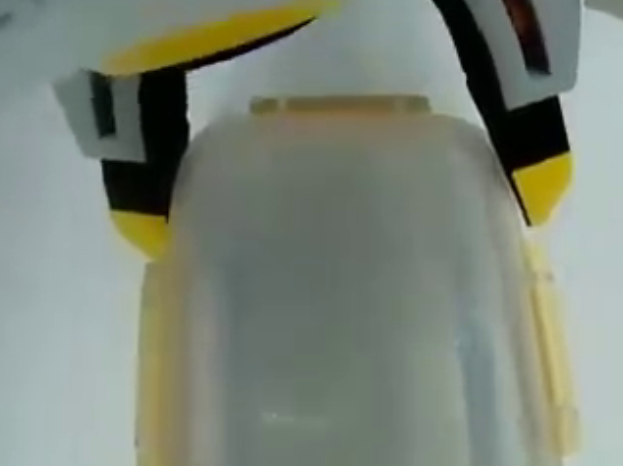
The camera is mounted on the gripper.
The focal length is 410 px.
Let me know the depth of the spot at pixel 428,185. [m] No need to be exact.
It's about 0.13 metres away.
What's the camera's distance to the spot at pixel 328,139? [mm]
The spot at pixel 328,139 sits about 138 millimetres away.
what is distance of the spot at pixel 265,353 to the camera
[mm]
Around 110 millimetres.
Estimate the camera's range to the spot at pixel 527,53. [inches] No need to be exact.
Roughly 3 inches.
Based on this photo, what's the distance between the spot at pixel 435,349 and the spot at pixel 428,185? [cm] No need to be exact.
Approximately 5 centimetres.
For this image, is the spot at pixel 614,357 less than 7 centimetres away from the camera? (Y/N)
N
